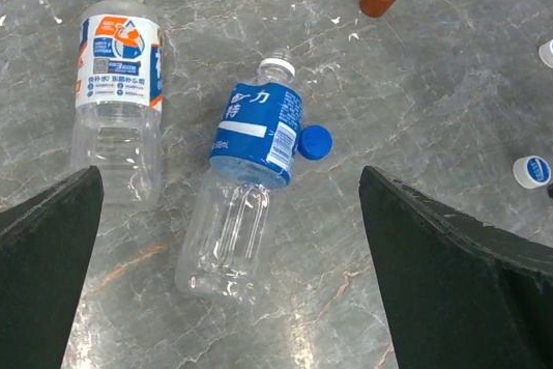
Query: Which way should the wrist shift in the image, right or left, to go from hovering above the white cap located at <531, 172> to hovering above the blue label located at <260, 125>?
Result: Left.
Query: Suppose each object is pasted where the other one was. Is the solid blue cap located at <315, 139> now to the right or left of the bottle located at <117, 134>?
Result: Left.
